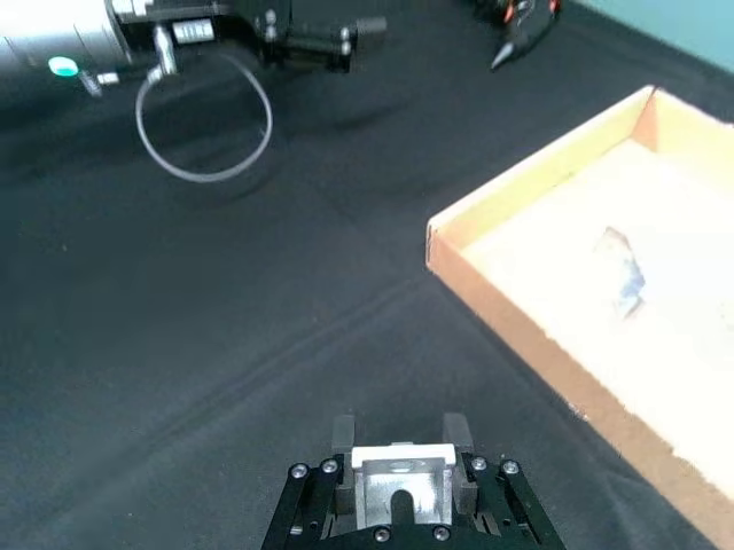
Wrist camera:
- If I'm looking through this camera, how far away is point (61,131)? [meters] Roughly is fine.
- It's about 0.37 m away.
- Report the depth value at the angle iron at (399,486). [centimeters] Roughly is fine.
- It's roughly 14 cm from the lens.
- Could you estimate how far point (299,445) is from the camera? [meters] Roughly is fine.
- About 0.22 m from the camera.
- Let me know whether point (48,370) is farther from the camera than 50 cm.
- No
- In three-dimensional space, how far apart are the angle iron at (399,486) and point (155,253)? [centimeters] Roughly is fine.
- Best guess: 23 cm.
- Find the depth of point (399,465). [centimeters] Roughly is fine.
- 14 cm or so.
